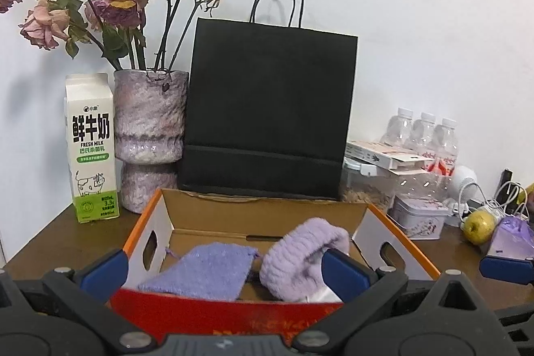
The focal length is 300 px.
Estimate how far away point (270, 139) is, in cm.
45.8
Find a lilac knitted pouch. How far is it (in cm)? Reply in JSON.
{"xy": [211, 271], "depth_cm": 32.0}
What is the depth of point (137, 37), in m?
0.390
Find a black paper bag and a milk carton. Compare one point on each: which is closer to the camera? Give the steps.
Black paper bag: pixel (268, 104), depth: about 44.4 cm
Milk carton: pixel (90, 103), depth: about 40.3 cm
Depths: 40.3 < 44.4
Answer: milk carton
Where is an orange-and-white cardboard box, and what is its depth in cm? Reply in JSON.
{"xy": [178, 220], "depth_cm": 44.6}
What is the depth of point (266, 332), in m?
0.233
